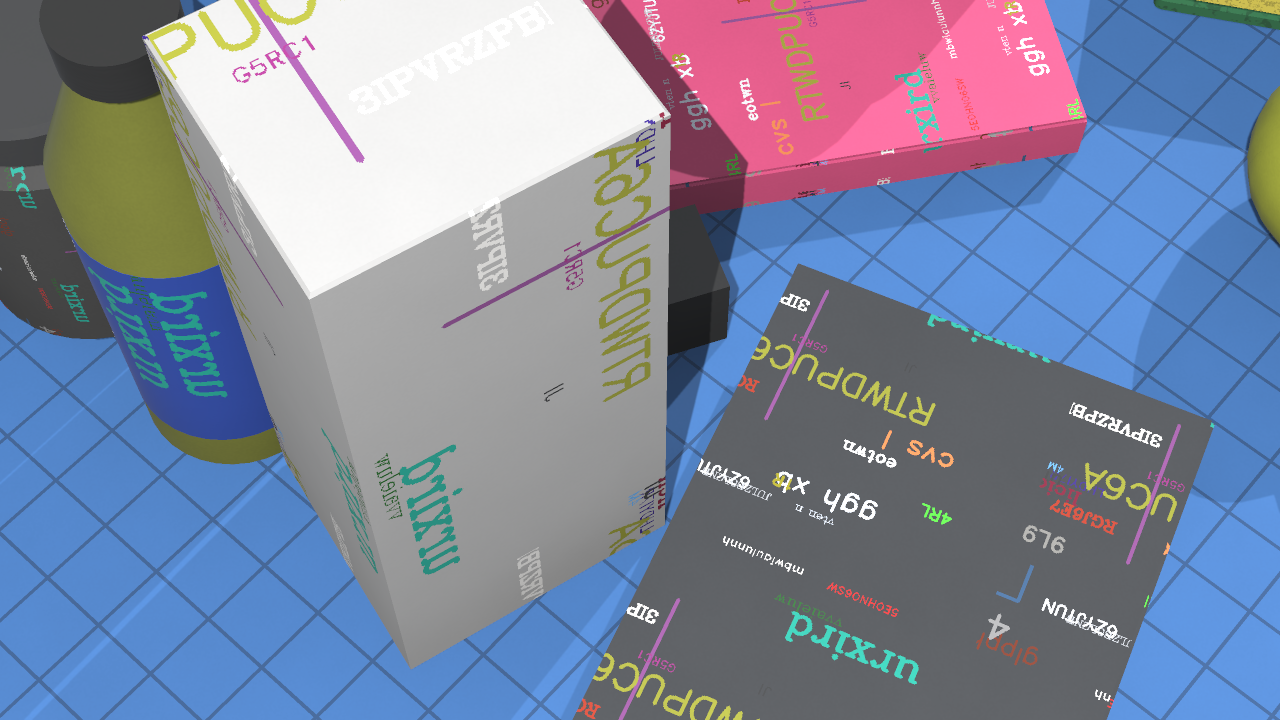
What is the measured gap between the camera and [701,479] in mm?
556

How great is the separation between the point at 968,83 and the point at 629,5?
0.345ft

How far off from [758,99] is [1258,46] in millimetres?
161

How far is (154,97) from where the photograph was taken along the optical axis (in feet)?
1.517

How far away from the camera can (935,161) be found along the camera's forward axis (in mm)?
624

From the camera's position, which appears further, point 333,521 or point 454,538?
point 333,521

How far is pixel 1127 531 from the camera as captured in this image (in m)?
0.548

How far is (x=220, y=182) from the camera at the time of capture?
0.420 metres

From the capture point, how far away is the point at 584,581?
567mm

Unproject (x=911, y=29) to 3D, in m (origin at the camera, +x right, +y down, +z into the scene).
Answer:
(0.082, -0.100, 0.636)

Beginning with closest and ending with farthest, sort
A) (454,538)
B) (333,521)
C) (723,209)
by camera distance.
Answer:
(454,538)
(333,521)
(723,209)

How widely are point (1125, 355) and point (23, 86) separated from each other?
308mm

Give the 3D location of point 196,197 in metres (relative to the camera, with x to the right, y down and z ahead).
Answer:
(-0.099, -0.036, 0.468)

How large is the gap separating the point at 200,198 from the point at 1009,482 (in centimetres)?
22.5

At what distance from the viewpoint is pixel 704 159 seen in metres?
0.613

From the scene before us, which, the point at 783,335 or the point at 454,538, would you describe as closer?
the point at 454,538

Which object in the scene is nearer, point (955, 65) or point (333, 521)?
point (333, 521)

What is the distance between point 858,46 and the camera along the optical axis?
63.3 centimetres

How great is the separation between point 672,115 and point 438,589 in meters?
0.173

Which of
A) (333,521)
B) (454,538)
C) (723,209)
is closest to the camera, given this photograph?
(454,538)

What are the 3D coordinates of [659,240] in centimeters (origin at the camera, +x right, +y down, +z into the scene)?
(0.4, -2.5, 44.6)

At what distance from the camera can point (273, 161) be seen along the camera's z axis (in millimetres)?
403

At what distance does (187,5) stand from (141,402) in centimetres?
14.1
